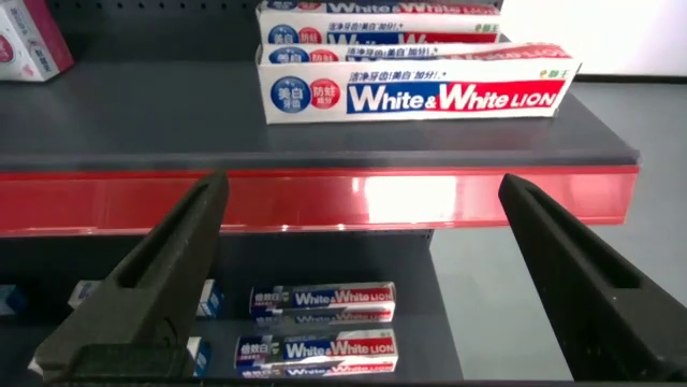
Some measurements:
Query: is point <345, 71> further away than 10cm from cam
Write 1 for yes and 0 for no.
Result: 1
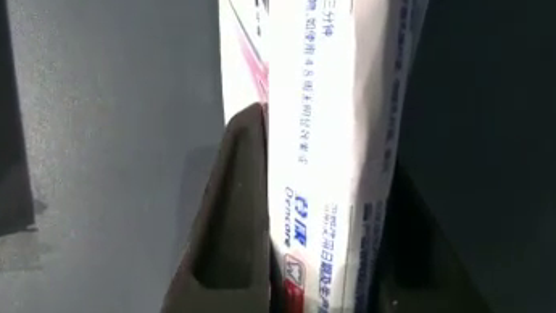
Query: is point <466, 7> further away than 6cm from cam
Write 1 for yes and 0 for no.
Result: 1
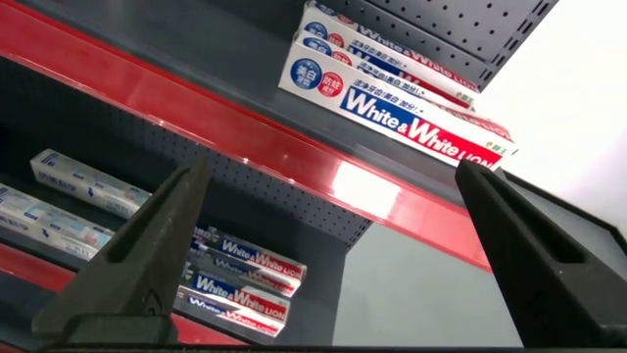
Query: is point <437, 291> further away than 290cm from cam
Write 1 for yes and 0 for no.
Result: 0
